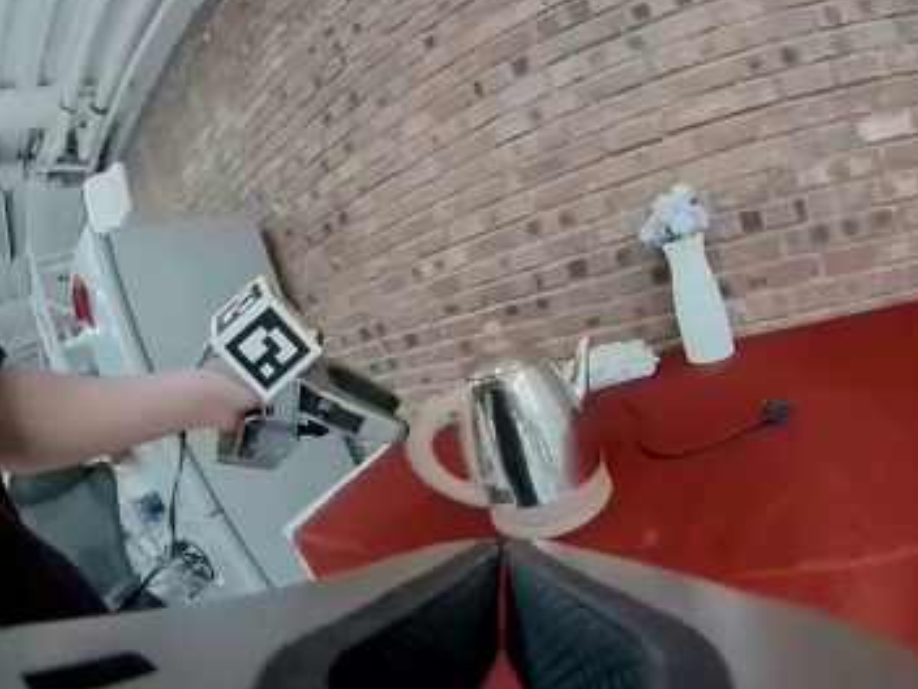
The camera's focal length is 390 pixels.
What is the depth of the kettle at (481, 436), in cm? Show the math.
True size: about 20.3 cm
Opposite edges: (405, 448), (583, 421)
Apparent size = sqrt((583 - 405)^2 + (448 - 421)^2) = 180 px
Depth = focal length * true size / apparent size = 390 * 20.3 / 180 = 44.0 cm
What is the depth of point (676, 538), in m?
0.347
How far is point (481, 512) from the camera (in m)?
0.510
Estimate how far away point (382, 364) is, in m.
1.249
